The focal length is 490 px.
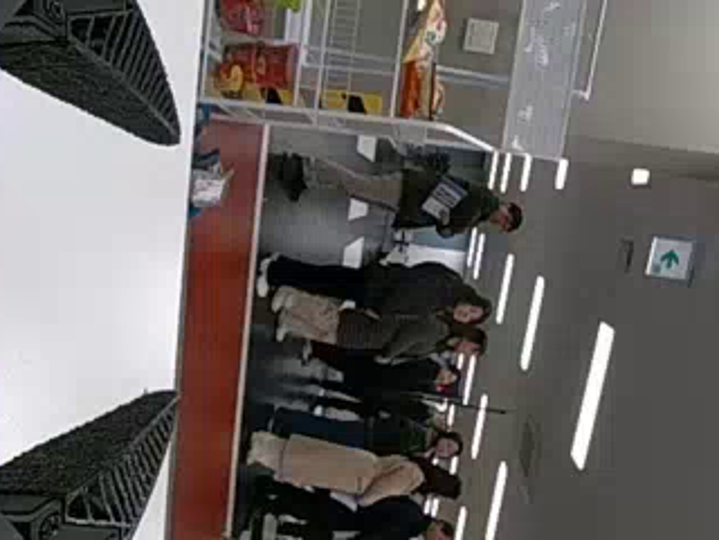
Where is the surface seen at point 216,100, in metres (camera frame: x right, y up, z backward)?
(-0.403, 0.481, -1.384)

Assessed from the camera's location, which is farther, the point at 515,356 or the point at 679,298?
the point at 515,356

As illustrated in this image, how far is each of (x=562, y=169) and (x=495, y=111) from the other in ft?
15.10

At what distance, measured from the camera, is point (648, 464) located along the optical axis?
3.12m

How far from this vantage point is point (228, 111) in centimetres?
152.1

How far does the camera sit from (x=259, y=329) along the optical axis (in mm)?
3580

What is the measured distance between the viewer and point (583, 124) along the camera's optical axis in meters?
1.95

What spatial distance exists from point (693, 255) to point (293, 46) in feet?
8.68

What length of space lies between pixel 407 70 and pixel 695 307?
2.52 metres

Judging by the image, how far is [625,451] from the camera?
11.239 ft

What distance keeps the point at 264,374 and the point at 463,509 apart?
195.28 inches

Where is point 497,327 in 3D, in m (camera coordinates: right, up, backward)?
(2.279, -0.943, -7.952)

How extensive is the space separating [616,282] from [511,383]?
337.7 centimetres

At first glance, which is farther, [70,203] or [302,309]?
[302,309]

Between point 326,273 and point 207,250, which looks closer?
point 207,250

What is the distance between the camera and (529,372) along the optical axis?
6152mm

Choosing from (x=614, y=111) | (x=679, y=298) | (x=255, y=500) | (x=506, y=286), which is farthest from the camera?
(x=506, y=286)

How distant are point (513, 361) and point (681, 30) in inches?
228.52

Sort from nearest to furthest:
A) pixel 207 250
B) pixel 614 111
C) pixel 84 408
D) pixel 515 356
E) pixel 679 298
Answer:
pixel 84 408
pixel 614 111
pixel 207 250
pixel 679 298
pixel 515 356

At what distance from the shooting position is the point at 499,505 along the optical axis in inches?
254.35

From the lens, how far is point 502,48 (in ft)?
6.40

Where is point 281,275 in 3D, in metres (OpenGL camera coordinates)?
(-0.566, -0.041, -3.602)

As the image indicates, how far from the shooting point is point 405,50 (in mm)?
1313
